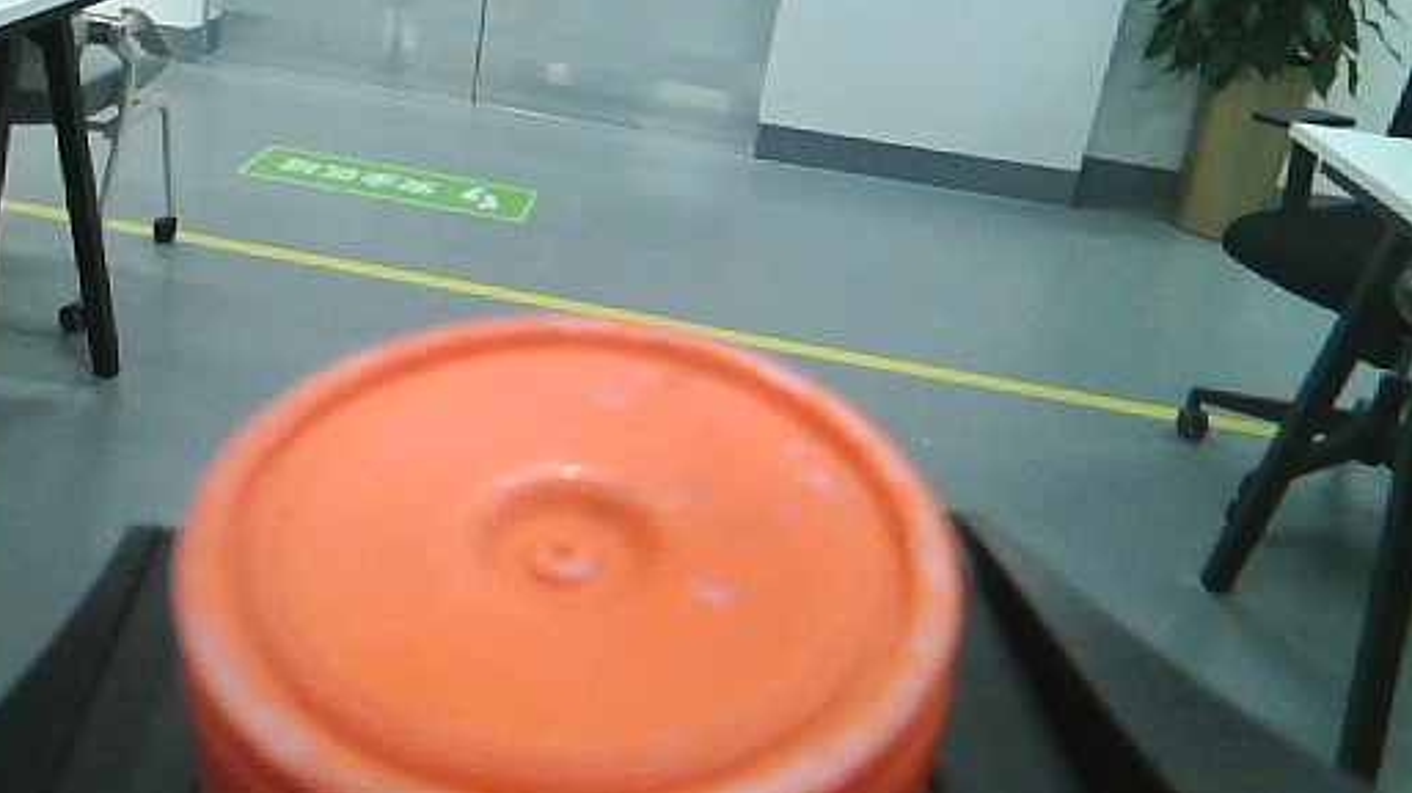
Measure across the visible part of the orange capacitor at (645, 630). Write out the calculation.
Real size: about 4.3 cm
Edge pixels: (177, 630), (961, 630)
Size in the image = 961 - 177 = 784 px
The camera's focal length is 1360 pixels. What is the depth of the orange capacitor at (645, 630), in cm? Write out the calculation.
Distance from the camera = focal length * real size / size in the image = 1360 * 4.3 / 784 = 7.5 cm
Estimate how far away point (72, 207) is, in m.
2.167
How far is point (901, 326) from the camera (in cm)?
303.4
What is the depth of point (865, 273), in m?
3.332
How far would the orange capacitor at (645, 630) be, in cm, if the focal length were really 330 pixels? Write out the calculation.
Distance from the camera = focal length * real size / size in the image = 330 * 4.3 / 784 = 1.8 cm
